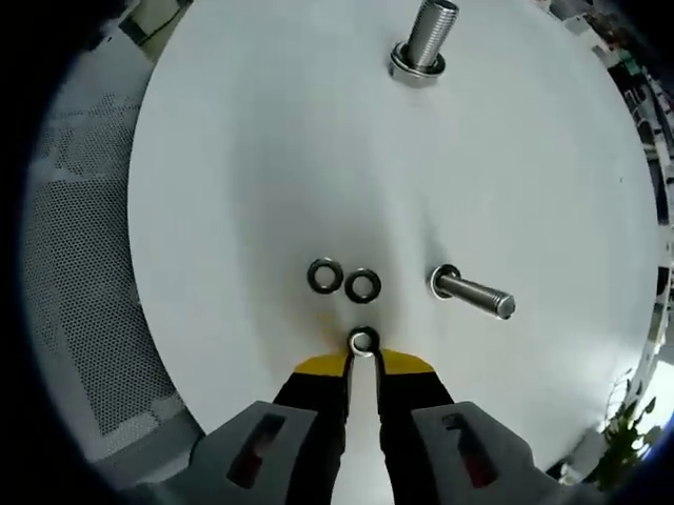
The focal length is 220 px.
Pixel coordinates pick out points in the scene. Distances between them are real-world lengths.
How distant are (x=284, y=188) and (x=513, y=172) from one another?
0.489 ft

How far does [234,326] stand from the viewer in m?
0.117

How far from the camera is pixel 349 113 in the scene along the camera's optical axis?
112mm

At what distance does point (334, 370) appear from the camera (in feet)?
0.275

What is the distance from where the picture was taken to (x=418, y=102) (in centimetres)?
11.3

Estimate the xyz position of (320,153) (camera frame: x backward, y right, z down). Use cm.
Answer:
(-11.3, -1.8, -5.5)

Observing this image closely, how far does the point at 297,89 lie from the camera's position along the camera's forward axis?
110mm

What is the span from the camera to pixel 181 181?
0.363 feet

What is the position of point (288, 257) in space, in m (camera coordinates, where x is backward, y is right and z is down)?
(-0.116, -0.035, 0.002)

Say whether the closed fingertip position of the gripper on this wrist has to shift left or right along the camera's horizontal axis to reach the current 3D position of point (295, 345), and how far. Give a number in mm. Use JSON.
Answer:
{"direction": "left", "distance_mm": 45}

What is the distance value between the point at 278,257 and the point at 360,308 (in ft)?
0.172

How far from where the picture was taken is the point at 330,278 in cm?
11.7

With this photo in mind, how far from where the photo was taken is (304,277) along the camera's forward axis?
117mm

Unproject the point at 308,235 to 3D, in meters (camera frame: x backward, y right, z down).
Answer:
(-0.115, -0.024, -0.009)

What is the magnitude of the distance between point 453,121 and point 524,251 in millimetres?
100

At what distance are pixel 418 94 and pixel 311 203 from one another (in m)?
0.100

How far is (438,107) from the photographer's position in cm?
11.4

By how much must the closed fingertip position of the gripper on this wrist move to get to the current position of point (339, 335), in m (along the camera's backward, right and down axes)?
(0.009, -0.019, -0.009)

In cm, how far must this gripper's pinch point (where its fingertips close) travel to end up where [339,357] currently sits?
3.4

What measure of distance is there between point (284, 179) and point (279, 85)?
70 millimetres

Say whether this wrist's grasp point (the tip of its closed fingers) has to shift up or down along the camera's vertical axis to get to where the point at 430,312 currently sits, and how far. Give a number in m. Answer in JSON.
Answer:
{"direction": "up", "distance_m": 0.021}

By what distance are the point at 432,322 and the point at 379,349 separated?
0.113 feet
